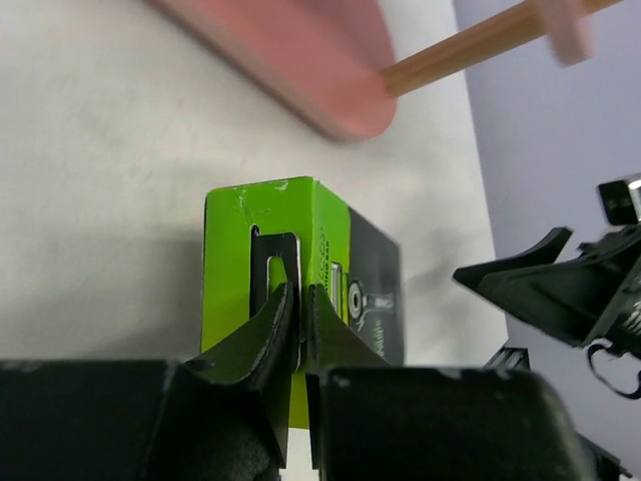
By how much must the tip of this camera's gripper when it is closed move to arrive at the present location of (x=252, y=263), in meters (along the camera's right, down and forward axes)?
(-0.020, -0.010, 0.004)

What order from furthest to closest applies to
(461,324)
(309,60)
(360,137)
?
(461,324), (360,137), (309,60)

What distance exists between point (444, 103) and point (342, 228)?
18.70 inches

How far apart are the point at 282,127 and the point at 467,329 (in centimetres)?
38.8

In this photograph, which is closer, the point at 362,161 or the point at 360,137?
the point at 360,137

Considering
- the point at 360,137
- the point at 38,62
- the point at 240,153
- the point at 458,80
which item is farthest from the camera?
the point at 458,80

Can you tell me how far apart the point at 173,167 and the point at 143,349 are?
104mm

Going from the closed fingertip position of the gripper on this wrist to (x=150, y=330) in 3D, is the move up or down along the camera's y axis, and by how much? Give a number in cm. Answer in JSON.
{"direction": "down", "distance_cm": 2.9}

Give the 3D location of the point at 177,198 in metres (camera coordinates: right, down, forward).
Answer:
(-0.083, -0.027, 0.232)

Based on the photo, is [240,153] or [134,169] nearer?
[134,169]

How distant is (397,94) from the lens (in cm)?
38.5

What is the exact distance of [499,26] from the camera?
0.305 metres

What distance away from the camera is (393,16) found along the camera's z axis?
479mm

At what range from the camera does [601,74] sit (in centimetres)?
59.0

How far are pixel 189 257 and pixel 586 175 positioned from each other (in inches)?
25.41

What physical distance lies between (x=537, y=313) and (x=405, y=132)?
0.855 ft

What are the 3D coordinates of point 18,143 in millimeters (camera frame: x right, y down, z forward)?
(-135, -45, 175)

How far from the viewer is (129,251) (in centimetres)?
20.7

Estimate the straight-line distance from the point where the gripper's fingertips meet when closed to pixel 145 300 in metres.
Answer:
0.108

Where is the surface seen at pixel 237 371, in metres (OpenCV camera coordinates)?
(-0.014, 0.022, 0.070)

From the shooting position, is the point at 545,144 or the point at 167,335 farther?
the point at 545,144

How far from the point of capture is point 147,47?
0.228 m

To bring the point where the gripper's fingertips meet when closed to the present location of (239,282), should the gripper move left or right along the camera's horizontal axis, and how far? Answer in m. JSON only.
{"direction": "left", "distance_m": 0.026}

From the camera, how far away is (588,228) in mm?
628

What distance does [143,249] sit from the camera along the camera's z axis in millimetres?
213

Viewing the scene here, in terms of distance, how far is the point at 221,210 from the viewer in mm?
161

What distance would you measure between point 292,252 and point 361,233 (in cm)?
6.7
